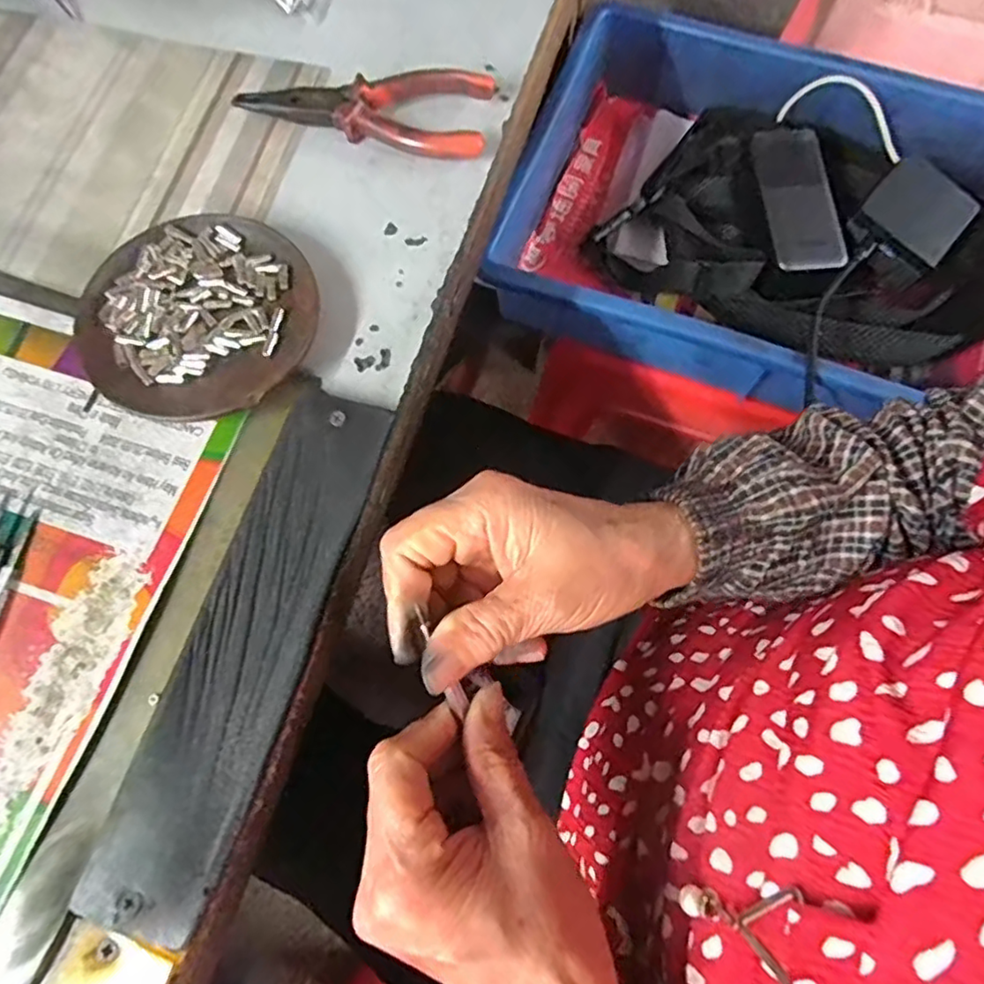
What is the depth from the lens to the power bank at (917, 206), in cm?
47.5
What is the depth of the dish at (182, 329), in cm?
30.9
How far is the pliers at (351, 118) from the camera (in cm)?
35.2
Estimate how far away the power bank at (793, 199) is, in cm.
48.0
